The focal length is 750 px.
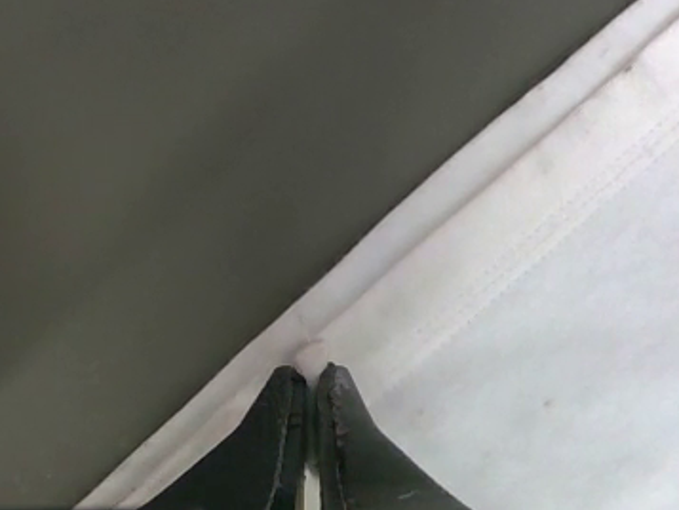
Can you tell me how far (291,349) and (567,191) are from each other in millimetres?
71

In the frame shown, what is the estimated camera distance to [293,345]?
161mm

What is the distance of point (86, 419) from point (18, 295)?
0.030 meters

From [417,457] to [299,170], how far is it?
0.069m

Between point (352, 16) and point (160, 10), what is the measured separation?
0.040 m

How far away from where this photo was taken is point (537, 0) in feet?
0.545

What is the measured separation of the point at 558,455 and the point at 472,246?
53mm

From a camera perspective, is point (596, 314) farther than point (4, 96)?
Yes

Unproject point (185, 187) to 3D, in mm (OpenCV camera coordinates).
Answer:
(-33, -14, 156)

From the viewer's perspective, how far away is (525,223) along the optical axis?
0.168m

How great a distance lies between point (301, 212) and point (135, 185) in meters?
0.035

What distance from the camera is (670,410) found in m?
0.176

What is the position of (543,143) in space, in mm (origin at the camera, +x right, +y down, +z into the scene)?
(45, -24, 167)

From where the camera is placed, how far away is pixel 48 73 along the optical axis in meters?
0.151

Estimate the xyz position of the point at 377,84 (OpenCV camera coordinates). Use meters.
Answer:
(0.008, -0.036, 0.161)

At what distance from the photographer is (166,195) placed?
15.6 centimetres

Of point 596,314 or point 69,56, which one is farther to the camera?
point 596,314

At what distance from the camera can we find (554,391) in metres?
0.171

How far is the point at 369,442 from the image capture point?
0.101m

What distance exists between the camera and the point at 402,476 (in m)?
0.089
